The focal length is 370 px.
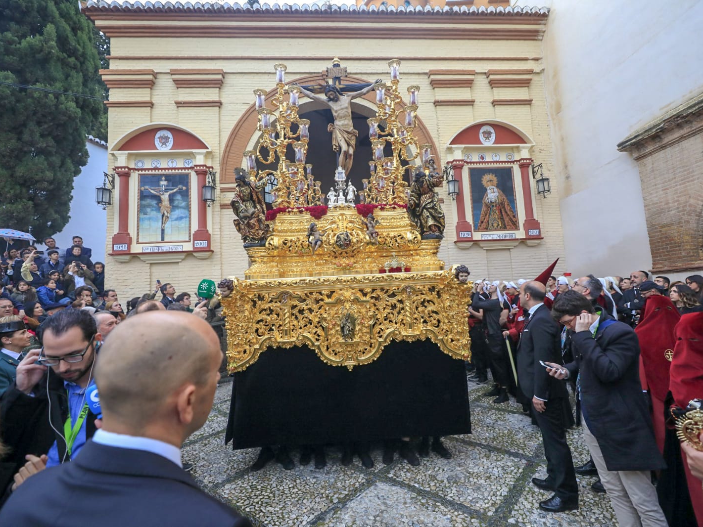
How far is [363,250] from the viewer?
4.25 m

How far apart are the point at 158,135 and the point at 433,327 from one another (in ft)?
32.4

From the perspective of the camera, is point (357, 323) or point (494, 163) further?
point (494, 163)

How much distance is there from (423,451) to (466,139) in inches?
376

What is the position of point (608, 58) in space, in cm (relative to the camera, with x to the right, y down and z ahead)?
(646, -517, 919)

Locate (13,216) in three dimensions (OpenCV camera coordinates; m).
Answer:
(-10.32, -1.43, 11.27)

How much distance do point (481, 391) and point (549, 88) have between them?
1005 centimetres

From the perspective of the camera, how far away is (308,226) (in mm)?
4296

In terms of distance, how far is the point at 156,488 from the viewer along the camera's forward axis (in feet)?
2.84

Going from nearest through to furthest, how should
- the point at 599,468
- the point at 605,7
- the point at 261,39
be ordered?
the point at 599,468 < the point at 605,7 < the point at 261,39

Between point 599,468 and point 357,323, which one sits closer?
point 599,468

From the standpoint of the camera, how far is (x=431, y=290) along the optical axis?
3815mm

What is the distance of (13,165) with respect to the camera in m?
11.4

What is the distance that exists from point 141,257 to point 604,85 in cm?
1280

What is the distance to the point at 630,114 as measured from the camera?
28.4ft

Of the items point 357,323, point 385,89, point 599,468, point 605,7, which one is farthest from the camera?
point 605,7

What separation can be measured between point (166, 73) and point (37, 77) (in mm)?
5042

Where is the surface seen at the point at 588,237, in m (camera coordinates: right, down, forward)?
(6.51, -0.72, 10.03)

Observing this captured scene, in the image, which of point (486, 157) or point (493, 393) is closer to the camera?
point (493, 393)

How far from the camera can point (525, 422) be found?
4443mm

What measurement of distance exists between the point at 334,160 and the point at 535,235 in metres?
7.72

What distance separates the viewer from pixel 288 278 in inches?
154

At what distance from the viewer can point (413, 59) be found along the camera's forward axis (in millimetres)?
11134
